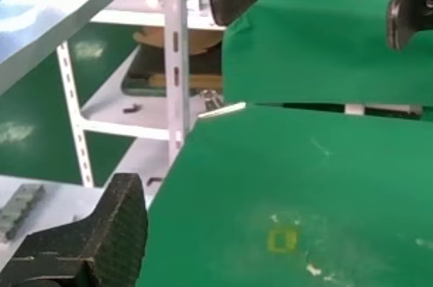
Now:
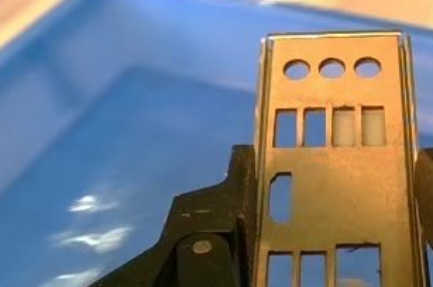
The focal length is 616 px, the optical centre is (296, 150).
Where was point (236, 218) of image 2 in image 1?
on the gripper
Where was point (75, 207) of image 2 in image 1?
out of view
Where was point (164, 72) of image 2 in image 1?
out of view
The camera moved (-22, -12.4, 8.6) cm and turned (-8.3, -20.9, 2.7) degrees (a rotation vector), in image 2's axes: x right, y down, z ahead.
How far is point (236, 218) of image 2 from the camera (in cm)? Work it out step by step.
Match in image 1: it moves with the camera, so can't triangulate
Estimated depth ≈ 13.3 cm
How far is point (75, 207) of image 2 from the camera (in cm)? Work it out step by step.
Match in image 1: out of view, so can't triangulate
Estimated depth ≈ 38.1 cm
